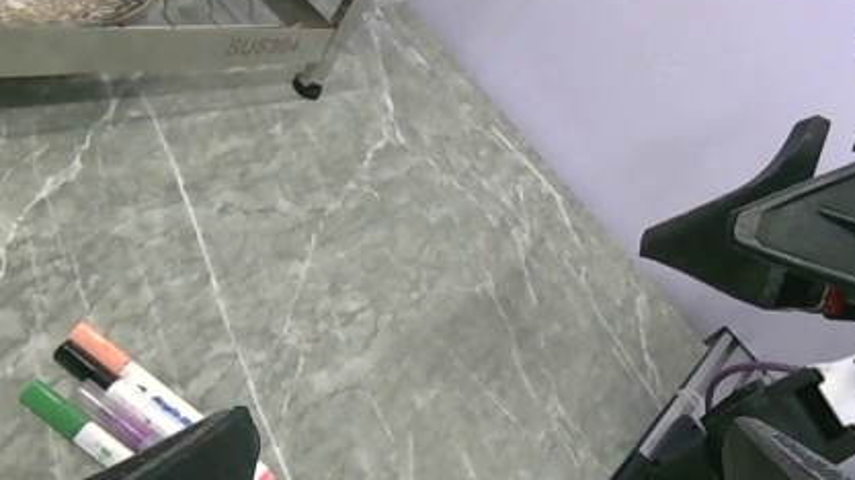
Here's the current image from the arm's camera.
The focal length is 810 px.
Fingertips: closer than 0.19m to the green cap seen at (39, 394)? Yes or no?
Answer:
No
